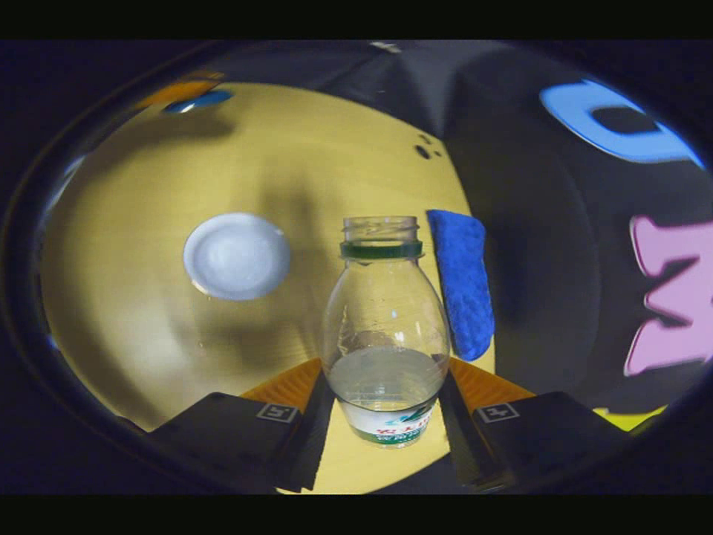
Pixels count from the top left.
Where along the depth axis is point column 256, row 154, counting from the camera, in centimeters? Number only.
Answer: 23.7
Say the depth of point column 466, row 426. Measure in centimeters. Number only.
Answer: 5.8
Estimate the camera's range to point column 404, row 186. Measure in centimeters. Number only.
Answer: 35.2
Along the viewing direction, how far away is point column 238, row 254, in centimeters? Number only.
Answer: 20.3
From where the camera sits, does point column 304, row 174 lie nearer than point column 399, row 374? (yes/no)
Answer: no
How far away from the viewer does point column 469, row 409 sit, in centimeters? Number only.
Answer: 6.6
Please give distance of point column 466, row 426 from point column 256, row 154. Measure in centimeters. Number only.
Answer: 35.5
